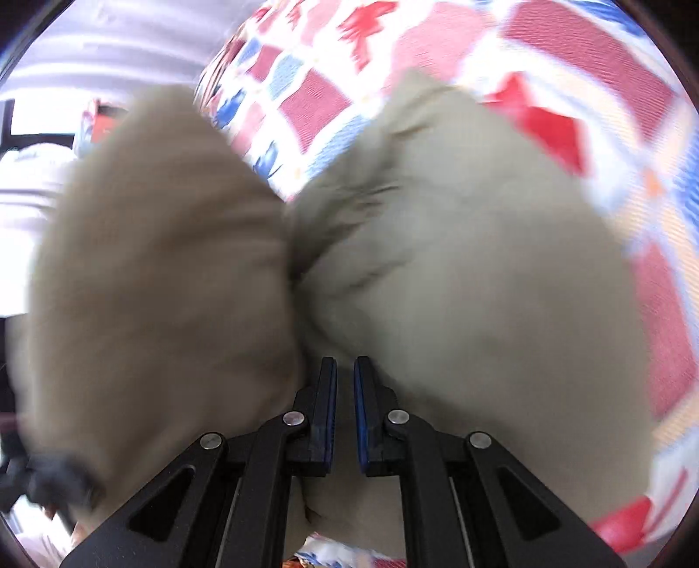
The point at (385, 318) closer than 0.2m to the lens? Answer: yes
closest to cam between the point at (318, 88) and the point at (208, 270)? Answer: point at (208, 270)
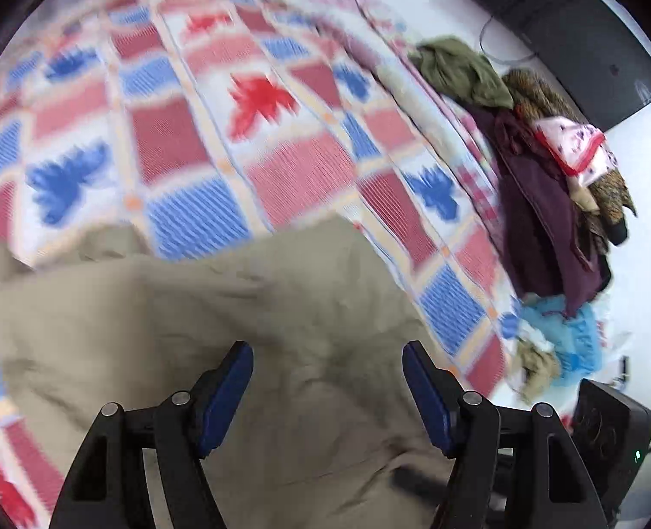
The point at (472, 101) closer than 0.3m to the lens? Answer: no
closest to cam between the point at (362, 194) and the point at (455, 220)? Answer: point at (362, 194)
